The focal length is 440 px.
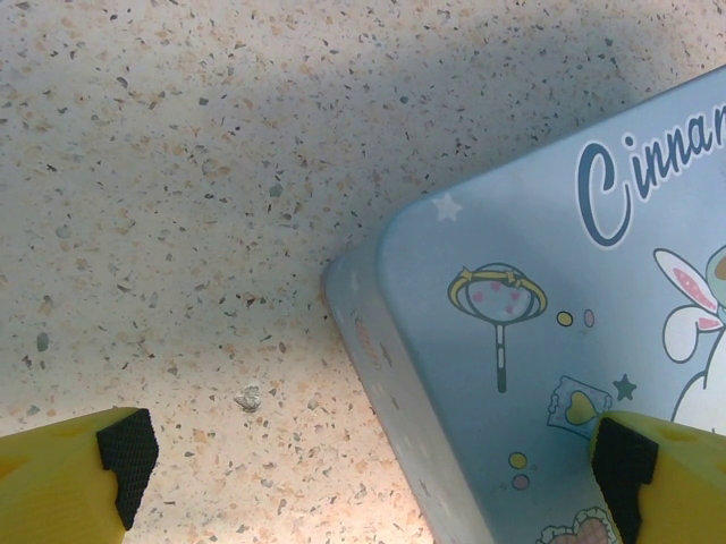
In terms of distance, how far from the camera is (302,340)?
152 mm

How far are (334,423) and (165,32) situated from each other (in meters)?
0.146

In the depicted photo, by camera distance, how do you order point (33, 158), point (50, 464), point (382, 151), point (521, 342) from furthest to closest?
point (382, 151) > point (33, 158) > point (521, 342) > point (50, 464)

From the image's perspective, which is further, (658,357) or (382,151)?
(382,151)

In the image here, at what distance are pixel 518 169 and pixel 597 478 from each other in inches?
2.66

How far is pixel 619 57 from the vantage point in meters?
0.204

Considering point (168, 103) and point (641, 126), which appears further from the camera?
point (168, 103)

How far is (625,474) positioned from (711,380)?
4.3cm

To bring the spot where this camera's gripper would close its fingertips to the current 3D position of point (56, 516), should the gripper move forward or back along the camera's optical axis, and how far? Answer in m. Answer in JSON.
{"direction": "back", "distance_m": 0.026}

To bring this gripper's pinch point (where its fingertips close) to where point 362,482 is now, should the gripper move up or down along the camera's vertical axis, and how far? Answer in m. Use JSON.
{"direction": "down", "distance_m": 0.039}

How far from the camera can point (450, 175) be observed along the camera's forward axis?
17.4 cm

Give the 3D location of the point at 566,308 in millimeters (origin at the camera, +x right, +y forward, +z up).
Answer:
(43, 94, -8)

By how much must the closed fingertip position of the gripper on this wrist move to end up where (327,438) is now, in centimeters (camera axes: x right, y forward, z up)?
(-1.3, 5.8, -2.3)

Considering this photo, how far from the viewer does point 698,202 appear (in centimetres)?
10.5

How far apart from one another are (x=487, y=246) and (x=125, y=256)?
0.112 m

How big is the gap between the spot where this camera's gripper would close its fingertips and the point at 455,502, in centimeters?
2.9

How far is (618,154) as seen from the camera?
100 millimetres

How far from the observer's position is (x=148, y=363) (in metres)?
0.138

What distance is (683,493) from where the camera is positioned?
0.220 feet

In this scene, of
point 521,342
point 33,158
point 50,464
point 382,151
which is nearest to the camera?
point 50,464

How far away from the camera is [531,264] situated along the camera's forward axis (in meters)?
0.092

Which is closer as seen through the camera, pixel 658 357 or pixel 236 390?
pixel 658 357

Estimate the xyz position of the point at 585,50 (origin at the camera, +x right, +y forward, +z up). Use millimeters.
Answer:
(101, 199, 101)

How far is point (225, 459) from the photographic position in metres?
0.141

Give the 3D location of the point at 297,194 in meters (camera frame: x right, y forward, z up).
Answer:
(-0.023, 0.156, 0.027)

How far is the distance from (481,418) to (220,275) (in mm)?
97

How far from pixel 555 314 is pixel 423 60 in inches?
4.95
